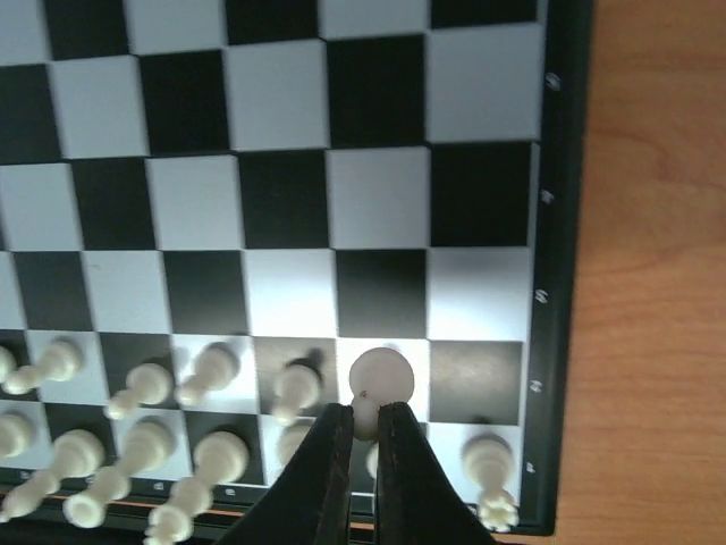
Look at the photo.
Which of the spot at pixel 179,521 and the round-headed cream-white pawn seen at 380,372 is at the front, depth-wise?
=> round-headed cream-white pawn seen at 380,372
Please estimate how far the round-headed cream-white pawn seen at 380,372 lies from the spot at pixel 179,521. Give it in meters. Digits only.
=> 0.089
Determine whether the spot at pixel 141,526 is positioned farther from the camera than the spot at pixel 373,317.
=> Yes
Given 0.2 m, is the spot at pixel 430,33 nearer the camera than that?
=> Yes
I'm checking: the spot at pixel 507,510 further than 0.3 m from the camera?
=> No
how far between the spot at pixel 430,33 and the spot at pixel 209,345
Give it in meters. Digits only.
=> 0.128
